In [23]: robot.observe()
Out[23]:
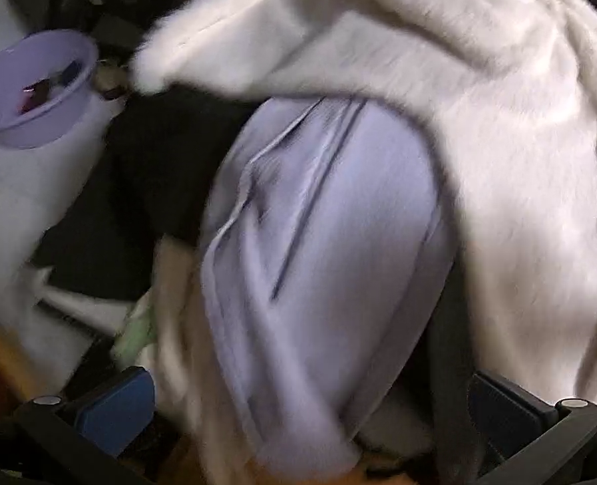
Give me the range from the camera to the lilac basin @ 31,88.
139.3 cm.

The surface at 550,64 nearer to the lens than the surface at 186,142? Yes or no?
Yes.

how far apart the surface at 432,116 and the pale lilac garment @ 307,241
10.5 cm.

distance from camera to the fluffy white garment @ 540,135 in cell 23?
28.2 cm.

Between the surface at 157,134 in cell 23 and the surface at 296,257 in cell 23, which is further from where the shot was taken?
The surface at 157,134 in cell 23.

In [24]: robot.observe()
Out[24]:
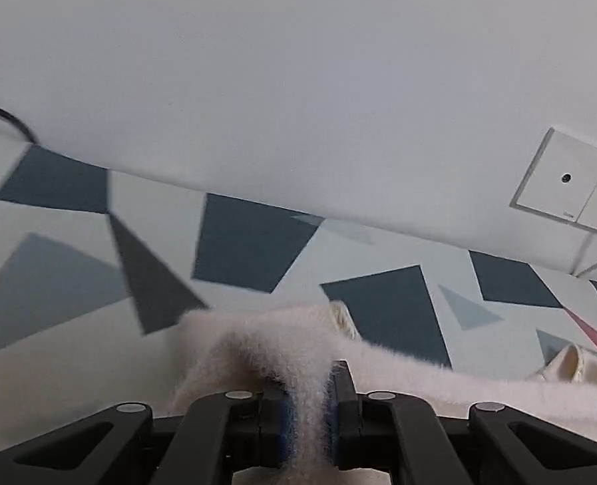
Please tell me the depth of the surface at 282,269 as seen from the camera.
39.8 cm.

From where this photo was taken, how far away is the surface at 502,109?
41.1 cm.

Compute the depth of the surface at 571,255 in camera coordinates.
51.3 cm.

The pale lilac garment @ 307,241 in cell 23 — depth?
29.0 cm.

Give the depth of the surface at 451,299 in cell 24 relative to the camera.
42.6 cm.

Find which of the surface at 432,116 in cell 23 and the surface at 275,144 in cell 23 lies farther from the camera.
The surface at 275,144 in cell 23.

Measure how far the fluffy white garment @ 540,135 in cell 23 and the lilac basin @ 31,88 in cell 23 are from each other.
157.2 cm.

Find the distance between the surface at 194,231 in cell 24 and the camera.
40.5 cm.

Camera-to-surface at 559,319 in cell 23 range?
26.1 cm.

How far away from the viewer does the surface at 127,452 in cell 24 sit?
7.8 cm.

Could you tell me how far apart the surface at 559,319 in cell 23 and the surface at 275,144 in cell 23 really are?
21.0 cm.

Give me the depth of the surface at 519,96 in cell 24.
40.3 cm.

